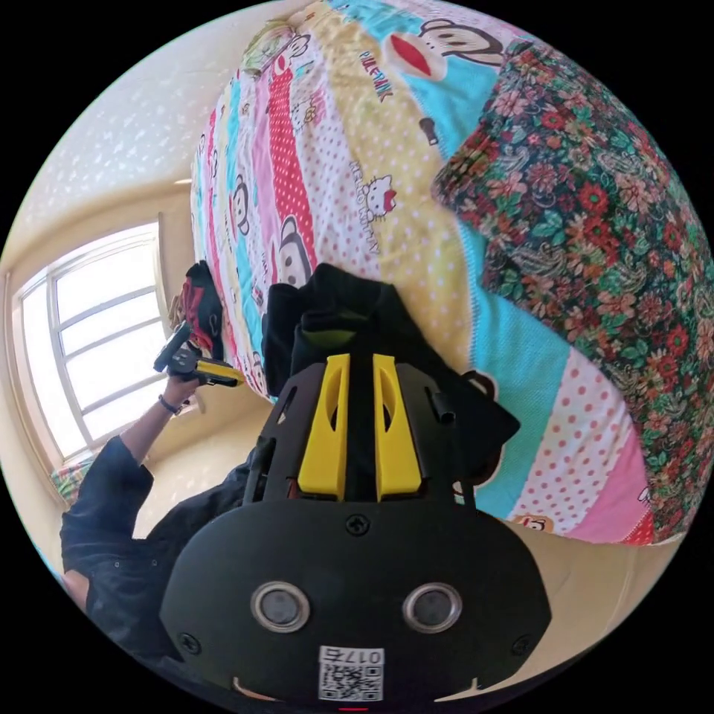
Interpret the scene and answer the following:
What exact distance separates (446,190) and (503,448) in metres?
0.250

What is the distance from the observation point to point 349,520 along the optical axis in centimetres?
4.6

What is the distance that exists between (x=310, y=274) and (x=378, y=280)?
0.126m

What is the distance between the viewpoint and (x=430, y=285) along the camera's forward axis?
192 mm

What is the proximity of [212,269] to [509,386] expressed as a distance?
3.507 ft

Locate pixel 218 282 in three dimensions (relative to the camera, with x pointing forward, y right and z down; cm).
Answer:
(71.4, -56.4, -33.7)

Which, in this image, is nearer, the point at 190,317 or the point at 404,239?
the point at 404,239

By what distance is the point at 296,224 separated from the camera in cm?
28.9

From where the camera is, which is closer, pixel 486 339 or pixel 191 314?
pixel 486 339

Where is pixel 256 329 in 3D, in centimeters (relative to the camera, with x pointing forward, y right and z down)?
(52.6, -26.8, -9.5)

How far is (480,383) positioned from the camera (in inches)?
7.19

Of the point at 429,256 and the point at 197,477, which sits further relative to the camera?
the point at 197,477

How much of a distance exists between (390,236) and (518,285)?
0.446ft

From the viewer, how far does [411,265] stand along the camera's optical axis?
19.8 centimetres

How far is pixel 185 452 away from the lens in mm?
1333

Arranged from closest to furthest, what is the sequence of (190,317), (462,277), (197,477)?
(462,277) < (190,317) < (197,477)

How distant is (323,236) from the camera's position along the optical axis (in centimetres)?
25.7

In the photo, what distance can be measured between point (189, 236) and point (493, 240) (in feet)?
6.470

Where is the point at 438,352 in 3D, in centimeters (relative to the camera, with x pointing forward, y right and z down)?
(21.3, 9.0, -1.3)

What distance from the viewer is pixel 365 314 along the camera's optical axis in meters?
0.247

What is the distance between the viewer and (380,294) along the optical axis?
0.759ft

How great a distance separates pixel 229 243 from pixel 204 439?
1.691 meters

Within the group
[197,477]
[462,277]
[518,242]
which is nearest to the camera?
[518,242]
